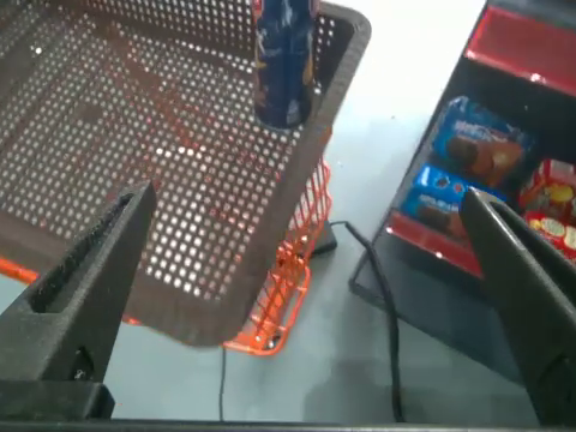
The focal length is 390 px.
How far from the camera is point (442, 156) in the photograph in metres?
0.681

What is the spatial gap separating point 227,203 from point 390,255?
0.767m

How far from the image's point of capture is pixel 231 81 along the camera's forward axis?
454 mm

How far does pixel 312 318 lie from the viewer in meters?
1.051

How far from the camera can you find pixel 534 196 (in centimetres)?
62.8

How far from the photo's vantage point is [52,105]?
447 millimetres

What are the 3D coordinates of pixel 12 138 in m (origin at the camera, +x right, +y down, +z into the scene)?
(-0.308, -0.087, 0.428)

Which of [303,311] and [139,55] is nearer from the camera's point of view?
[139,55]

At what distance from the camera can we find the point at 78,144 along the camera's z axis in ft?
1.396

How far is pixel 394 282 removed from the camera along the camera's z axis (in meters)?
1.047

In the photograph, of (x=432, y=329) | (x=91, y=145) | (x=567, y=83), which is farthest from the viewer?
(x=432, y=329)

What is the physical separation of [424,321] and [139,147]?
85.5cm

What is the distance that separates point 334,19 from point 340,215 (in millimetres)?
808

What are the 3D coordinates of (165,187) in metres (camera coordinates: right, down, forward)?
(-0.127, -0.029, 0.404)

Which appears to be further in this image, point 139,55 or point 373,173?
point 373,173

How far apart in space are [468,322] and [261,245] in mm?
893

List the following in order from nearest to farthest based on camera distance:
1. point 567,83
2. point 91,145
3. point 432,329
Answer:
point 567,83
point 91,145
point 432,329

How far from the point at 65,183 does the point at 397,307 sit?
2.805ft

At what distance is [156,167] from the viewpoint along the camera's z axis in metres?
0.414

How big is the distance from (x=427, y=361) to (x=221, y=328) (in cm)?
88.4

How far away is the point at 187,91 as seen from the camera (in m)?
0.449

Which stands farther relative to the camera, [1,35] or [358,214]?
[358,214]

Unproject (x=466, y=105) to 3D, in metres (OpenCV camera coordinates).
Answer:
(0.297, -0.185, 0.663)
